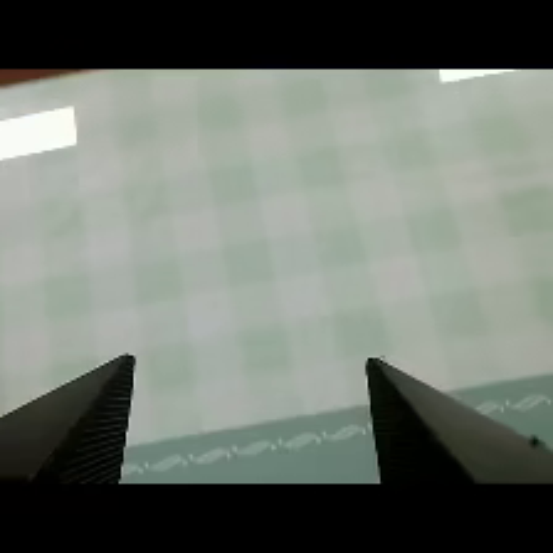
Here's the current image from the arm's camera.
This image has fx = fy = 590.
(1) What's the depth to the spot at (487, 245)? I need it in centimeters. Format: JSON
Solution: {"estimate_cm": 49.0}
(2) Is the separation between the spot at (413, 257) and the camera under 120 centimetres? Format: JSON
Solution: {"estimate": true}
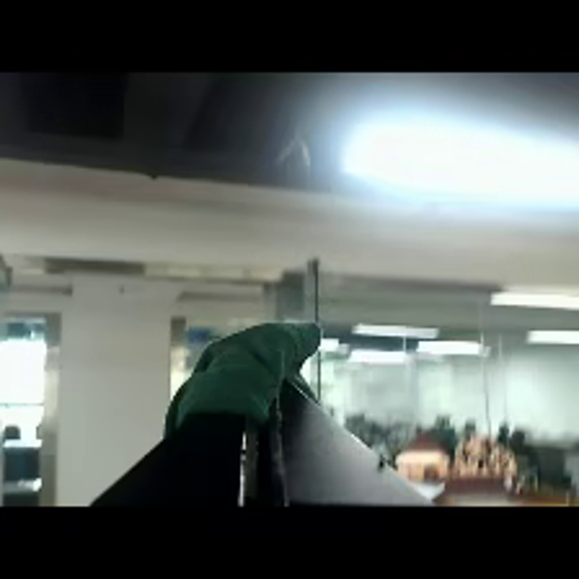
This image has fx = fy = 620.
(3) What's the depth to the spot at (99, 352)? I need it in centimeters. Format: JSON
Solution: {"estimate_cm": 266.6}
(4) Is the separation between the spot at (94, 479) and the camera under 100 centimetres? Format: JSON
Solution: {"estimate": false}
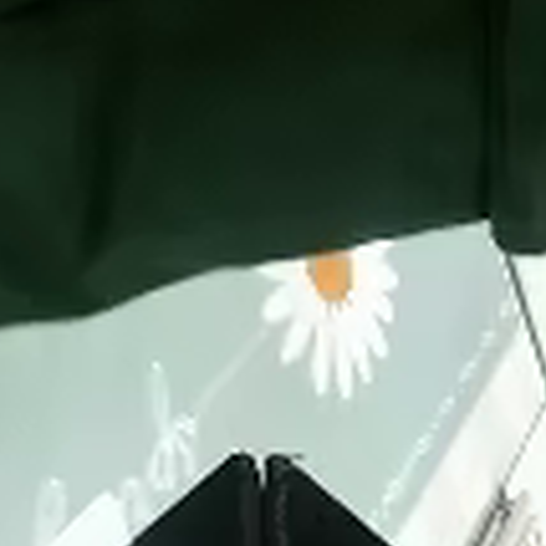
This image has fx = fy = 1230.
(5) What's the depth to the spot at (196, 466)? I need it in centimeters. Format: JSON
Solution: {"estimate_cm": 44.5}
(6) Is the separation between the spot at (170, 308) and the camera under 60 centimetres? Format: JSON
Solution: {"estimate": true}
